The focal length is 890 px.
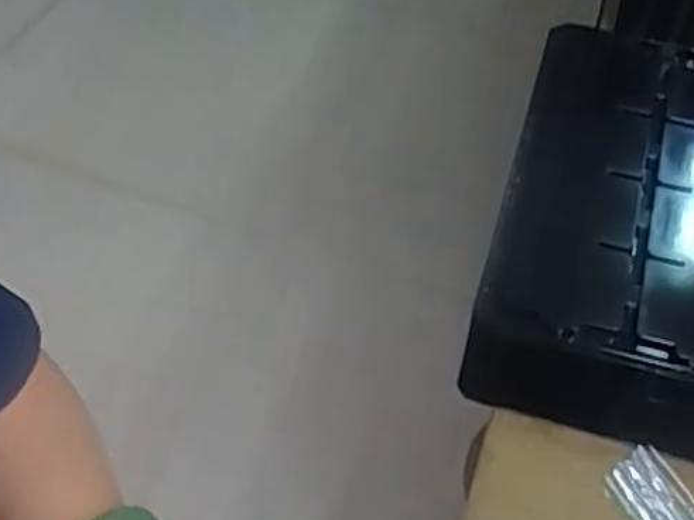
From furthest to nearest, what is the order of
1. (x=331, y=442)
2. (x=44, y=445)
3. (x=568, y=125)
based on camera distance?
(x=331, y=442), (x=568, y=125), (x=44, y=445)

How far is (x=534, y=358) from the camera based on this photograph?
0.68 meters

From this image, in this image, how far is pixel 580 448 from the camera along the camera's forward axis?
735 mm

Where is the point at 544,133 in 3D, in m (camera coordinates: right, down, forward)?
(0.179, -0.114, 0.783)

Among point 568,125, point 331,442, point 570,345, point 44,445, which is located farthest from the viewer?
point 331,442

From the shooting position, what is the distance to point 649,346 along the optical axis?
2.146ft

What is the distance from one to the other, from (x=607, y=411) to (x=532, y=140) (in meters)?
0.25

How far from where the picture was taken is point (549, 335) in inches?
26.01

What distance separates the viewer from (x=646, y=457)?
72.2 centimetres

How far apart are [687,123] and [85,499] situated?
596mm

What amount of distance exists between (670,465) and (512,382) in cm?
15.0

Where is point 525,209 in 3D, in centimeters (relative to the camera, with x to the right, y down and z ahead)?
(15.0, -4.2, 73.5)

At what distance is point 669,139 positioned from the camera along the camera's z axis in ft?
2.46

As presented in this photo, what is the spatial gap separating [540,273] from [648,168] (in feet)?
0.50

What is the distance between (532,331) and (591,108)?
25.3 centimetres

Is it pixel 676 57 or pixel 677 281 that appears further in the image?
pixel 676 57

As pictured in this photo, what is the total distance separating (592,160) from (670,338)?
17.9 cm

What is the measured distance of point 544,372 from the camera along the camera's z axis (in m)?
0.69

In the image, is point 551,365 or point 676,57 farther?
point 676,57

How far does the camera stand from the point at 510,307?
2.195ft

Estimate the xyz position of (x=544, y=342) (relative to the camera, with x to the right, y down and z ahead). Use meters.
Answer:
(0.150, 0.062, 0.663)

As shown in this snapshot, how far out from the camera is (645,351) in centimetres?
65.3
